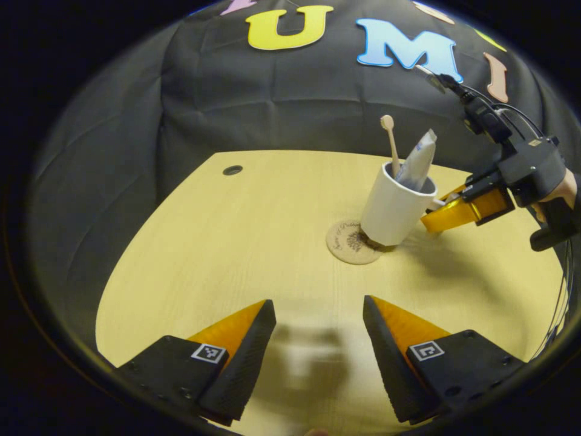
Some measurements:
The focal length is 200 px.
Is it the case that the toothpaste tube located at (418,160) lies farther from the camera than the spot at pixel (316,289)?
No
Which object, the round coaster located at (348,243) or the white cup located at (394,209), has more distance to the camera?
round coaster
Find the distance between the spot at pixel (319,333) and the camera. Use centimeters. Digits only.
19.5
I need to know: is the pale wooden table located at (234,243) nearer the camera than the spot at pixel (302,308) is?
No
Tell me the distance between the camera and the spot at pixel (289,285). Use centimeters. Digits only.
25.2
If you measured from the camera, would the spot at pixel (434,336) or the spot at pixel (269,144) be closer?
spot at pixel (434,336)
